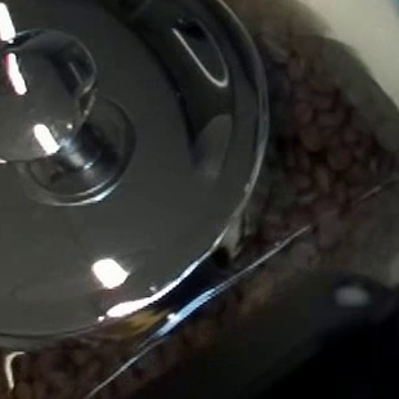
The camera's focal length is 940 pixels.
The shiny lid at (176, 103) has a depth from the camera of 29 cm.
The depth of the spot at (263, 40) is 32 cm.
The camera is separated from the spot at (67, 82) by 29 cm.
